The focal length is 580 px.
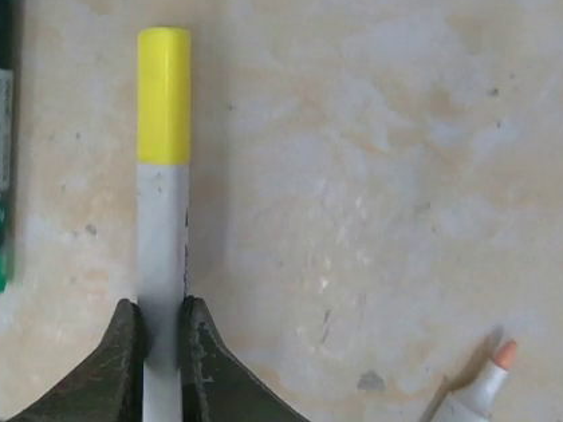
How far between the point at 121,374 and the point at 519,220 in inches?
4.62

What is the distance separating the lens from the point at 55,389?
0.083 metres

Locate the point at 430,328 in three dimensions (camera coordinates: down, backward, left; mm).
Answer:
(33, -167, -40)

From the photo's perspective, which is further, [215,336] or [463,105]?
[463,105]

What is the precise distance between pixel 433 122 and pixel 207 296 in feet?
0.244

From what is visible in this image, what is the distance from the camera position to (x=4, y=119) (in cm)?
13.7

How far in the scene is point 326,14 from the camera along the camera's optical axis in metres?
0.149

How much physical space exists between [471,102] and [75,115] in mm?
101

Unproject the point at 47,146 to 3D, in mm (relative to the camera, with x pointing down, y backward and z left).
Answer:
(-17, -145, 61)

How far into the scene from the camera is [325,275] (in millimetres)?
161

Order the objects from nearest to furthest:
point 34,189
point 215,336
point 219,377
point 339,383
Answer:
point 219,377, point 215,336, point 34,189, point 339,383

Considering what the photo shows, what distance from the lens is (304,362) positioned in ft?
0.541

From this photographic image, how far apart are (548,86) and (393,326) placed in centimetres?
7.3

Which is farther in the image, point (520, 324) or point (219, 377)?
point (520, 324)

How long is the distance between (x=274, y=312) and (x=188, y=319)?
0.042 metres

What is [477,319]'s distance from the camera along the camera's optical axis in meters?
0.168

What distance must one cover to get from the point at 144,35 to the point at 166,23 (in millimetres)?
18

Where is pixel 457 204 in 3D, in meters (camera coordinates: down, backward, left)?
(-0.002, -0.162, -0.045)

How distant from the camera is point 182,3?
0.144 meters

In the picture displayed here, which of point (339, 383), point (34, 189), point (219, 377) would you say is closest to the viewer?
point (219, 377)

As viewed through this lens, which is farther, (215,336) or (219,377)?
(215,336)

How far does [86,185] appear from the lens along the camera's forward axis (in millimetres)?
149

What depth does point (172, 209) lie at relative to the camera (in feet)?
0.432
